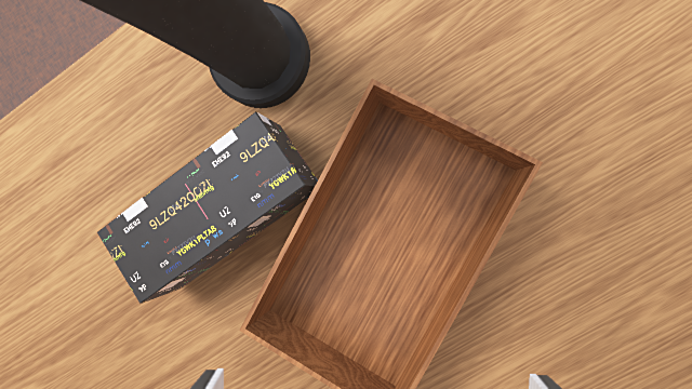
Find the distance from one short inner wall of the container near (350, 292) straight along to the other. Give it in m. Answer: 0.207
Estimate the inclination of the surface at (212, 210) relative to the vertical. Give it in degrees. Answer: 90
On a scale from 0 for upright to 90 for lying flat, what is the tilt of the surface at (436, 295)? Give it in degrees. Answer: 89
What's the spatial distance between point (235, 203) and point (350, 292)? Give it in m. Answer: 0.126
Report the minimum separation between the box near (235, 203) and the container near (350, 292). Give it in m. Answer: 0.007
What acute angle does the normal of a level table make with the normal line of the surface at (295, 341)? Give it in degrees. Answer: 90
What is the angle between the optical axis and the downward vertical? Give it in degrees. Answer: 9
